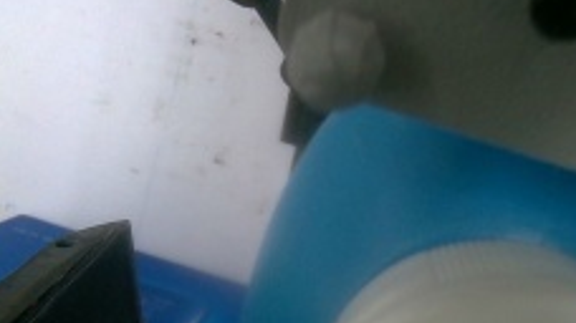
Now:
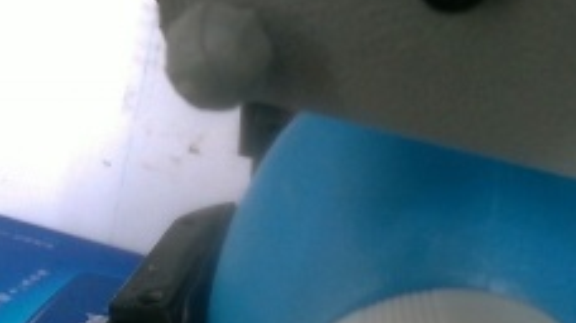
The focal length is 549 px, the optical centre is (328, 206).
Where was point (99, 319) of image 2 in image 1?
hidden
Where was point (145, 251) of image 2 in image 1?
[167, 256]
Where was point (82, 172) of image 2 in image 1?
[110, 178]
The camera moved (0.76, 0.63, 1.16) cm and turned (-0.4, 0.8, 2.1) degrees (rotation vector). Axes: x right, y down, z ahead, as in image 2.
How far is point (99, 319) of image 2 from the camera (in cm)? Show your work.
In image 1: hidden, so can't triangulate
Depth ≈ 27.9 cm
